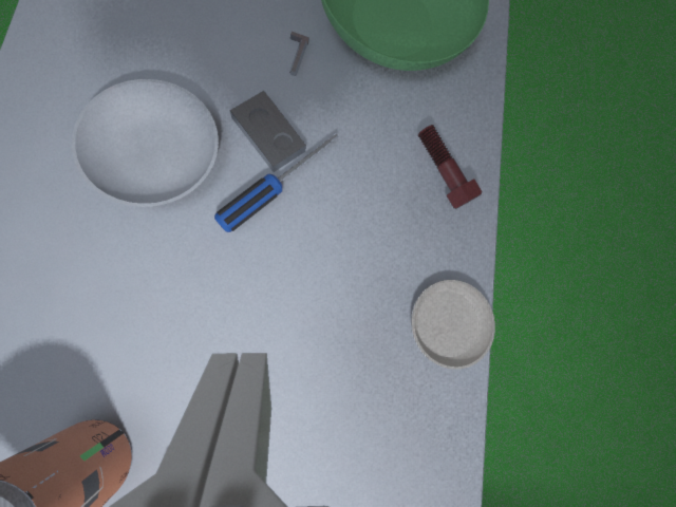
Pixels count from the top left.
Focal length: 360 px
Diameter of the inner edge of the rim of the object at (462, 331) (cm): 8.0
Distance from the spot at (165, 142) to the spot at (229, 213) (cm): 10.2
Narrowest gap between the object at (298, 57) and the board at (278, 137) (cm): 4.0
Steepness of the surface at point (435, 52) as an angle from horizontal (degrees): 33
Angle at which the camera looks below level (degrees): 77
